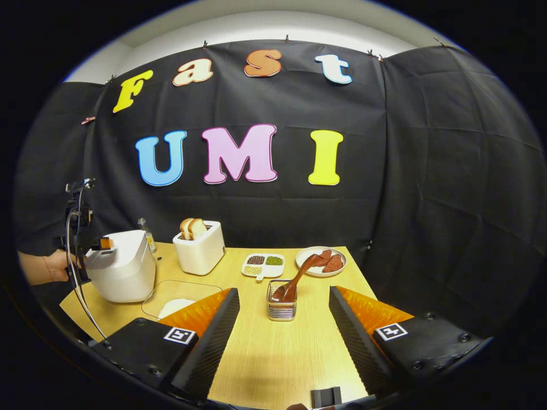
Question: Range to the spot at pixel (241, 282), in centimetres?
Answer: 56.7 centimetres

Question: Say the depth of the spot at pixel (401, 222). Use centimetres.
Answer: 73.2 centimetres

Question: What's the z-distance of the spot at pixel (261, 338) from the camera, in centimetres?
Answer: 32.5 centimetres

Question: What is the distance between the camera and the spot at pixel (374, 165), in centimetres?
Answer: 82.8 centimetres

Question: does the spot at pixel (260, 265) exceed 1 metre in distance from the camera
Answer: No

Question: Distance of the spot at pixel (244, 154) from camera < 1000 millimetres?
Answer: Yes

